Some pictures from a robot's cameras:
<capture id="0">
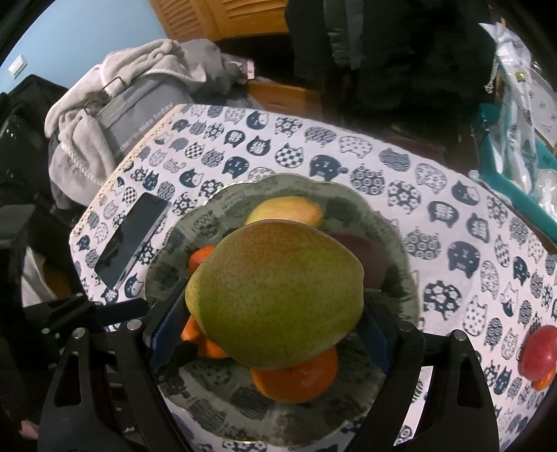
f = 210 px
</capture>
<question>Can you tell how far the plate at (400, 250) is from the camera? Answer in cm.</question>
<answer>14cm</answer>
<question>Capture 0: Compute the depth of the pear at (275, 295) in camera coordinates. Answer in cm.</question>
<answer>7cm</answer>
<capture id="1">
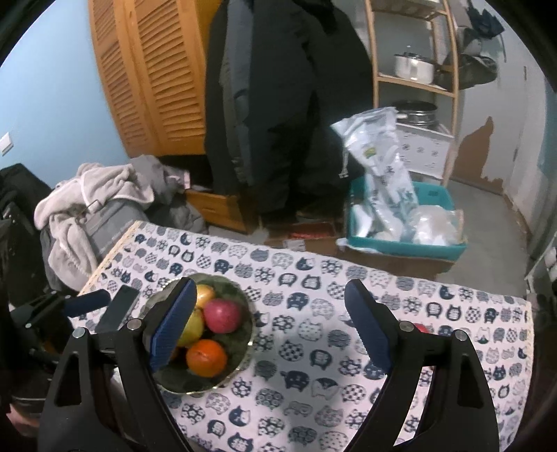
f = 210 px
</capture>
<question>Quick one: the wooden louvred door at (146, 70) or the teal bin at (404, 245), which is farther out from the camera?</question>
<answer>The wooden louvred door</answer>
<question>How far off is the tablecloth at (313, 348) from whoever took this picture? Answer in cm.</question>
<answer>29cm</answer>
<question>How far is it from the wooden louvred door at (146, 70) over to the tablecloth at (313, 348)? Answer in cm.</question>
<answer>104cm</answer>
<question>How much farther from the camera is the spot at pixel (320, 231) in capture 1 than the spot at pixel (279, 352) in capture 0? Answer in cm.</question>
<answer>74cm</answer>
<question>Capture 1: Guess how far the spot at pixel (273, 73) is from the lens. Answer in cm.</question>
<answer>43cm</answer>
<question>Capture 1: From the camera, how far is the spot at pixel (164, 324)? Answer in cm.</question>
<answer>7cm</answer>
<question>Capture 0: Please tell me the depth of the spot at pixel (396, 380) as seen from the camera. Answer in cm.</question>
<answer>4cm</answer>
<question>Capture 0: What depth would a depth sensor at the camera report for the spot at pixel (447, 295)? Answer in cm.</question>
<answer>14cm</answer>
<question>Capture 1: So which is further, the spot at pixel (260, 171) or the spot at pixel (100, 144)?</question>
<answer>The spot at pixel (100, 144)</answer>
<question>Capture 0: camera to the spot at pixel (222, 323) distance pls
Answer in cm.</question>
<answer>8cm</answer>
